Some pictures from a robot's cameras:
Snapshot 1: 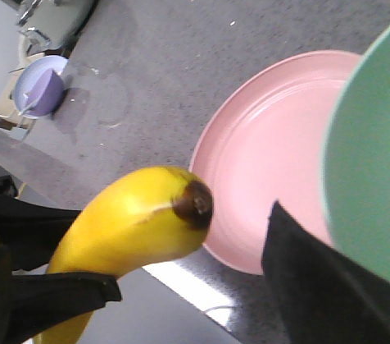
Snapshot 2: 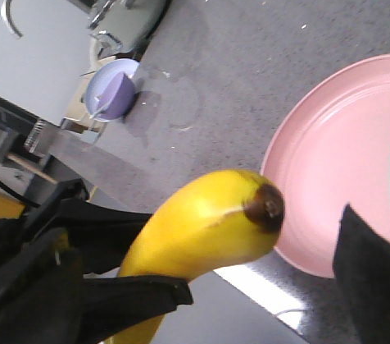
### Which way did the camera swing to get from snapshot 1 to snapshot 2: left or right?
left

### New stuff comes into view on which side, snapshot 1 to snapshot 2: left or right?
left

